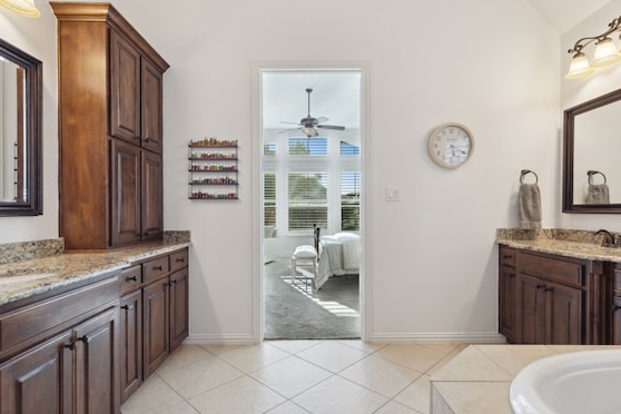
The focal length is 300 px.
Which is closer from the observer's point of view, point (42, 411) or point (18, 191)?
point (42, 411)

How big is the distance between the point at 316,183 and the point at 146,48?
461cm

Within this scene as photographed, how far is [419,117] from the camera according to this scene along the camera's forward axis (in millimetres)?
2576

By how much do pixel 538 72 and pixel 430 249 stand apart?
1777 millimetres

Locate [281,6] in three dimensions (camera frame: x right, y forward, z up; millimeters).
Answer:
(-244, 2578, 1673)

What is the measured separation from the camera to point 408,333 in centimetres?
254

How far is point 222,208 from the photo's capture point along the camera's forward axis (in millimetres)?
2536

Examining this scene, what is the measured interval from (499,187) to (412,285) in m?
1.11

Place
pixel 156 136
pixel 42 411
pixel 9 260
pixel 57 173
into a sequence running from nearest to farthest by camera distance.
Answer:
pixel 42 411 < pixel 9 260 < pixel 57 173 < pixel 156 136

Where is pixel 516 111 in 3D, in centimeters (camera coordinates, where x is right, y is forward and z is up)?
(176, 261, 81)

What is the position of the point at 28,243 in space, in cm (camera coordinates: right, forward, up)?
(-153, 163, -20)

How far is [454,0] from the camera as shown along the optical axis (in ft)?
8.50

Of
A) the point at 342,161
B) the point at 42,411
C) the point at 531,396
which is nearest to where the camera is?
the point at 531,396

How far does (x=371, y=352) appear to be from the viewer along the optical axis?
2.36 metres

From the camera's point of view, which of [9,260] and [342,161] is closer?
[9,260]

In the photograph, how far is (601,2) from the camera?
2303mm

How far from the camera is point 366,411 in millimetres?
1656

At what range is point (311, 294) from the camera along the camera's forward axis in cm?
399

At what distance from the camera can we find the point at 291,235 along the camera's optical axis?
649 centimetres

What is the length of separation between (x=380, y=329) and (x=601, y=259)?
1534 mm

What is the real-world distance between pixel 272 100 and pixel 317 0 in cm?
257

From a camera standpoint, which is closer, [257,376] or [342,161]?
[257,376]

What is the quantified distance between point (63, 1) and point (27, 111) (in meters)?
0.78
